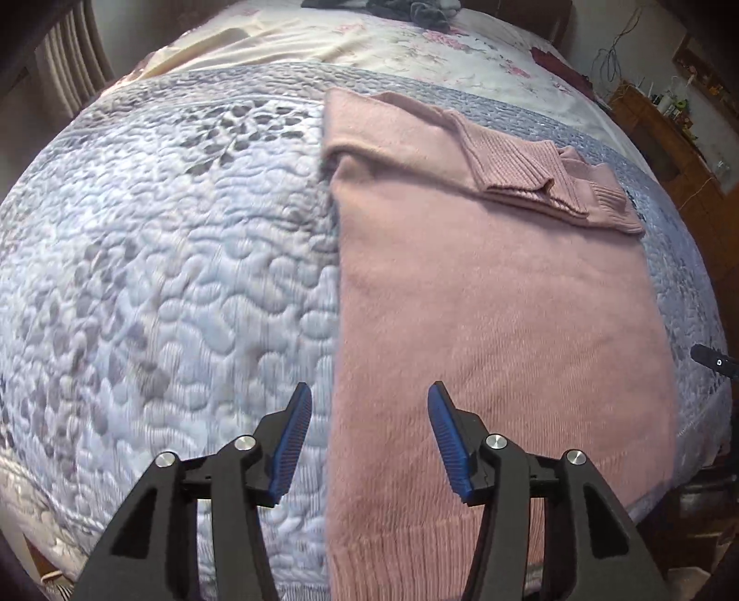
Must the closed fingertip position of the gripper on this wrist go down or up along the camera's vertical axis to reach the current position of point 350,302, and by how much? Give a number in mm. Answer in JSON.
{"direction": "up", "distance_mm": 42}

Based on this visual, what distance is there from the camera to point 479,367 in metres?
0.178

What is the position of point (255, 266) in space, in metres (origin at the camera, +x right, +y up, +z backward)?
(-0.077, 0.032, -0.180)

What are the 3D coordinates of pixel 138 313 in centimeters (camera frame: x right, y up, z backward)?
(-15.7, 0.1, -14.7)

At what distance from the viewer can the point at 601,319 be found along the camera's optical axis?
0.719ft

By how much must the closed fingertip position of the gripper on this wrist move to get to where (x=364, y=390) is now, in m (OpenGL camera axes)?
(-0.003, -0.008, -0.026)

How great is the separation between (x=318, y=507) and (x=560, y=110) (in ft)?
2.946

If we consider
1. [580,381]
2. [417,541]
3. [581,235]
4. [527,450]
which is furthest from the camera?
[581,235]

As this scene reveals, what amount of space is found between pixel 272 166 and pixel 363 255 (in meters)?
0.132

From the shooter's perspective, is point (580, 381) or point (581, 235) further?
point (581, 235)

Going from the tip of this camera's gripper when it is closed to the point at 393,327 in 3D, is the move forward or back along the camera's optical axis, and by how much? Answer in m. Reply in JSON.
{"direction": "forward", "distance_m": 0.047}

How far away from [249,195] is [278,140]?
0.306ft

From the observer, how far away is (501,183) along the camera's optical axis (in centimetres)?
25.4

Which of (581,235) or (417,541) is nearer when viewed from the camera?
(417,541)

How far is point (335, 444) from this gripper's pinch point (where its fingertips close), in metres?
0.039

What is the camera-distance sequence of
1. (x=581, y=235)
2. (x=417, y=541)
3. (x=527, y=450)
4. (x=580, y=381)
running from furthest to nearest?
1. (x=581, y=235)
2. (x=580, y=381)
3. (x=527, y=450)
4. (x=417, y=541)

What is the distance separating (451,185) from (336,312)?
0.180m

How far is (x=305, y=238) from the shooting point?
0.662ft

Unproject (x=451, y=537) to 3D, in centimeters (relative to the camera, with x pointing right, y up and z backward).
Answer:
(5.3, -14.2, -13.4)

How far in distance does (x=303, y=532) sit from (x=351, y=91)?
447 millimetres

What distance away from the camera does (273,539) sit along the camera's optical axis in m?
0.127

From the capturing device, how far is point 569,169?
322 mm

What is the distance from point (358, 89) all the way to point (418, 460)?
18.79 inches

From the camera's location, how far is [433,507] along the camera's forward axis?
140 millimetres

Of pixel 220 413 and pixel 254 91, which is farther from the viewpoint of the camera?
pixel 254 91

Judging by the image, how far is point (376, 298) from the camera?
0.602ft

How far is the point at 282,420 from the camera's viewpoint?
0.087 metres
